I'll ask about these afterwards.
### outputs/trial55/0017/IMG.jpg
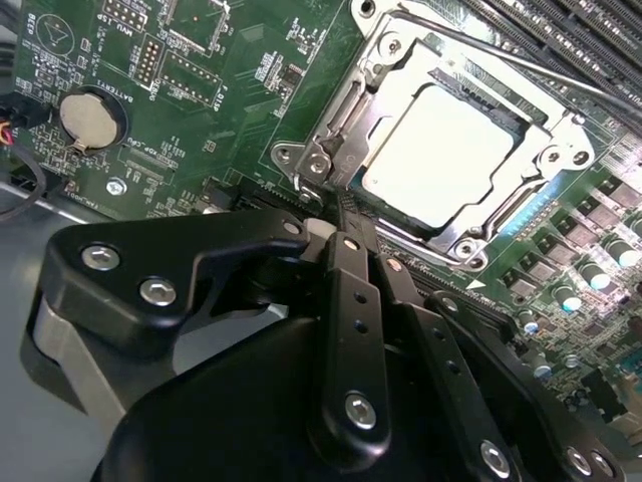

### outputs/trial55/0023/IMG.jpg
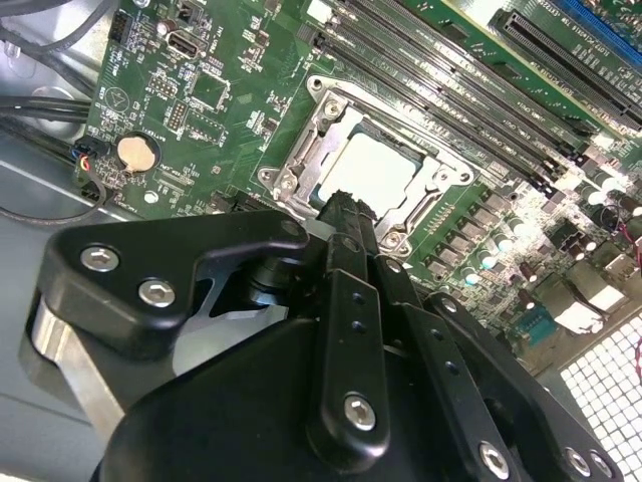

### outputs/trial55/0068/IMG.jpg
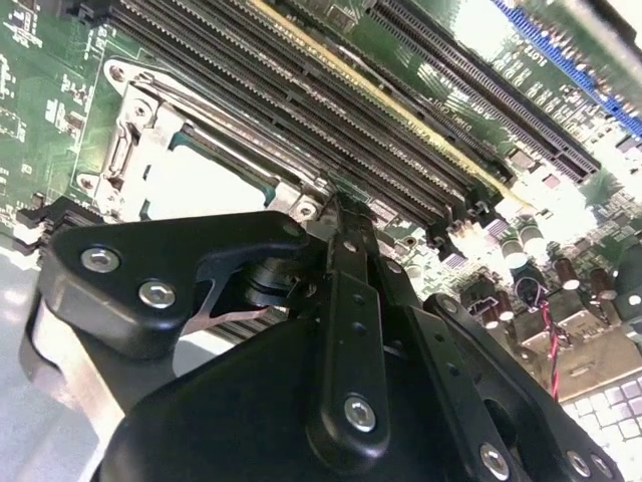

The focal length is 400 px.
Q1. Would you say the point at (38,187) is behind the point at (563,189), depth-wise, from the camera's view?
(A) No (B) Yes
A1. B

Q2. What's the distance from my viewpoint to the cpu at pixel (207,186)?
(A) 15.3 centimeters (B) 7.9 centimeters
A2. A

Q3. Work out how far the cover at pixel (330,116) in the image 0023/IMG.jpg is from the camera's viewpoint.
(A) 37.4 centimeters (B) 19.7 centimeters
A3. B

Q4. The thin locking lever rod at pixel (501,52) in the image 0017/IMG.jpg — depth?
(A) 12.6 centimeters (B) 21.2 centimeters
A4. A

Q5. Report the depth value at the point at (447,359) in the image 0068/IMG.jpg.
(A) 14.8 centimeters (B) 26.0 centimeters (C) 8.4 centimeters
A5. C

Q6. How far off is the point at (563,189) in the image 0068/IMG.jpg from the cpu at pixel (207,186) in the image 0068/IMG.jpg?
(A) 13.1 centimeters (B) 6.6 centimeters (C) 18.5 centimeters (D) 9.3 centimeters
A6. A

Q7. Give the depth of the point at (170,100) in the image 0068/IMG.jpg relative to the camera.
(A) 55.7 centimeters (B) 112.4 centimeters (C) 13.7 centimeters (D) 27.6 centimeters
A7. C

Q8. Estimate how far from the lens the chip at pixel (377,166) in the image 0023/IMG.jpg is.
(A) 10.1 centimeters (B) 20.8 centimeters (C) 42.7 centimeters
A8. B

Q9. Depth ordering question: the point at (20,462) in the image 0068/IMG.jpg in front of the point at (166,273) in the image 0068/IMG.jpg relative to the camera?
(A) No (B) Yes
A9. A

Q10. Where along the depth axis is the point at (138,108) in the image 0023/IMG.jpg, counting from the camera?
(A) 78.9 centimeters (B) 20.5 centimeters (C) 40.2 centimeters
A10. B

